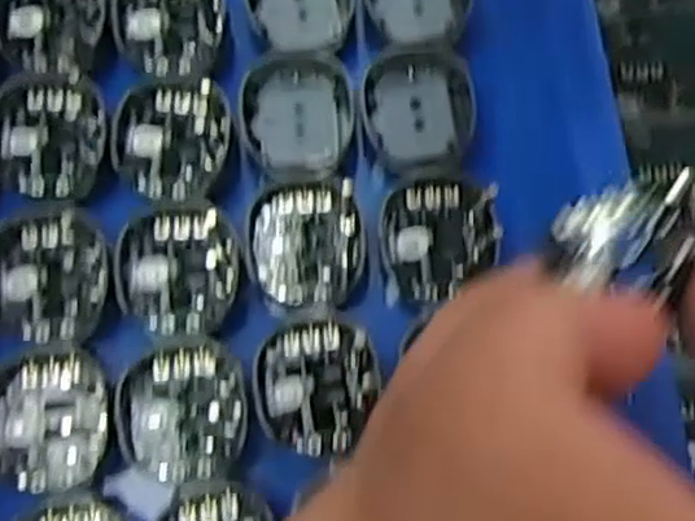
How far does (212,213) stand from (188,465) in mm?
53

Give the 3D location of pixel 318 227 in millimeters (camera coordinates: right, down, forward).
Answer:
(-6, -7, 189)

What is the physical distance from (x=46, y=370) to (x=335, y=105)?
0.083 meters

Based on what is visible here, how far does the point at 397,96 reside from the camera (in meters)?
0.200

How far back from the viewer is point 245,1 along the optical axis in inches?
8.13

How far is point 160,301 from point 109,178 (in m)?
0.030

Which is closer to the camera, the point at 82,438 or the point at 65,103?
the point at 82,438

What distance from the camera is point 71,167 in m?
0.193

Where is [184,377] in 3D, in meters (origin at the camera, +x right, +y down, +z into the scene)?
(-0.033, 0.024, 0.180)

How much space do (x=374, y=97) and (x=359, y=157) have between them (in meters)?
0.015

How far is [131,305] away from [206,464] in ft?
0.119

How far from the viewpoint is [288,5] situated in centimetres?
20.7

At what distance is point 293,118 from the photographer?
19.8 centimetres

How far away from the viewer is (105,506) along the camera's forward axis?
0.173 metres

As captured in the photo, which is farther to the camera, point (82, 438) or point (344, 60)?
point (344, 60)

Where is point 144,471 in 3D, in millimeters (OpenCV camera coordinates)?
(-39, 41, 173)

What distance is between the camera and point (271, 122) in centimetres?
19.7

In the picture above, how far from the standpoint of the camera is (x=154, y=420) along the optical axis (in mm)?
177

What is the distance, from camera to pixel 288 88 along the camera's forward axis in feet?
0.654
